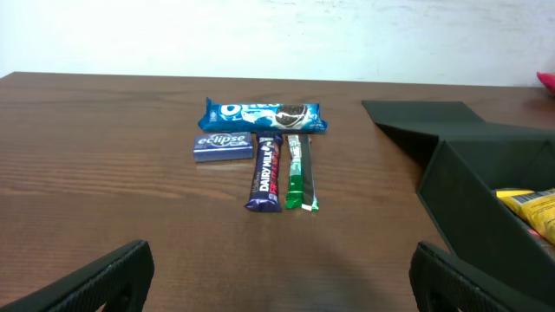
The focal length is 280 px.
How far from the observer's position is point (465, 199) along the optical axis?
25.2cm

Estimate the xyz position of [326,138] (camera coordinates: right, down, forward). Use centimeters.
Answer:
(7.2, -2.9, 43.8)

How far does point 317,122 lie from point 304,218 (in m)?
0.16

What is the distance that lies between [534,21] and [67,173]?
0.86 metres

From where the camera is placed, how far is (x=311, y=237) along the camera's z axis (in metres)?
0.29

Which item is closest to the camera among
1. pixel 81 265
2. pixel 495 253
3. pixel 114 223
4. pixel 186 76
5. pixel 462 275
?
pixel 462 275

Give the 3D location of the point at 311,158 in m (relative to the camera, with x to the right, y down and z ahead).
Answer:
(0.045, 0.002, 0.397)

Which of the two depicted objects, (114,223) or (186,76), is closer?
(114,223)

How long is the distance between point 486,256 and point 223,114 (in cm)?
34.3

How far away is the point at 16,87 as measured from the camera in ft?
1.82

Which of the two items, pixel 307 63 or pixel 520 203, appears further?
pixel 307 63

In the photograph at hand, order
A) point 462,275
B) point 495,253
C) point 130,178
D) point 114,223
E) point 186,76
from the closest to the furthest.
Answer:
point 462,275
point 495,253
point 114,223
point 130,178
point 186,76

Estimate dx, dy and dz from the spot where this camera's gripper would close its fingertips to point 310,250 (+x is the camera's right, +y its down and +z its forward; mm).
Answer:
(31, 60, 185)

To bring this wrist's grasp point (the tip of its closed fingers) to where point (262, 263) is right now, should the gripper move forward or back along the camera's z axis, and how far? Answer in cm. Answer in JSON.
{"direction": "forward", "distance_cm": 17.2}

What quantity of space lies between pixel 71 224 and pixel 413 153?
1.442 ft

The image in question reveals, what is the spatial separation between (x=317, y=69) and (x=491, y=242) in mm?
490

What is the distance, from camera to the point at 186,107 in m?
0.51

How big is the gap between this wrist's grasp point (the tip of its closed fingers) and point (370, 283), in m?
0.20

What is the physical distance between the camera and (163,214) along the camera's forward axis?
0.31 metres

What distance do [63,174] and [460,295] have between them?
432 millimetres

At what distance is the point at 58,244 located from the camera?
10.90 inches

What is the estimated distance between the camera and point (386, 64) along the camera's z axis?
2.018 ft

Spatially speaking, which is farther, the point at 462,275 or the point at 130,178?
the point at 130,178

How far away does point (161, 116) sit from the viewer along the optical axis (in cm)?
47.7

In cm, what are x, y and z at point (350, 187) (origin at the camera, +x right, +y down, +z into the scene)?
(8.9, 3.9, 35.3)

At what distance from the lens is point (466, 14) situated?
0.56 m

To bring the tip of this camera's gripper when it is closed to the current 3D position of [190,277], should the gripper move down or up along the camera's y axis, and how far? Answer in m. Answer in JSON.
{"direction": "down", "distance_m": 0.076}
